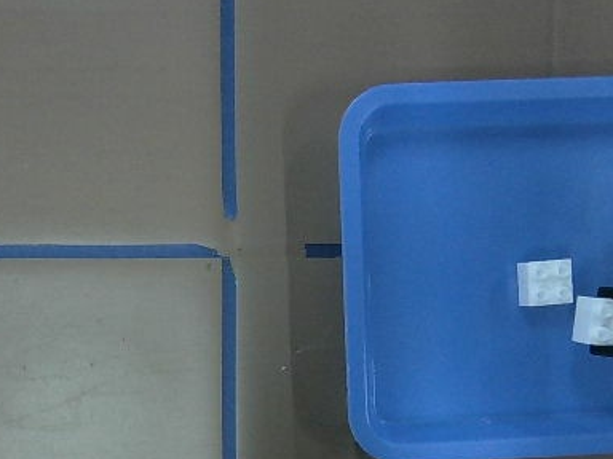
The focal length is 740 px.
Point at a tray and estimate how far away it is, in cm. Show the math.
Location: (441, 274)
Edges: (540, 80), (552, 455)
Size in the image = sqrt((552 - 540)^2 + (455 - 80)^2) = 375 px
Actual size ≈ 26.2 cm
Distance from the camera = focal length * actual size / size in the image = 740 * 26.2 / 375 = 51.7 cm
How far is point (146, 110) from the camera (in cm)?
53.5
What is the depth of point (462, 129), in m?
0.539
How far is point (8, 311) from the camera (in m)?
0.542
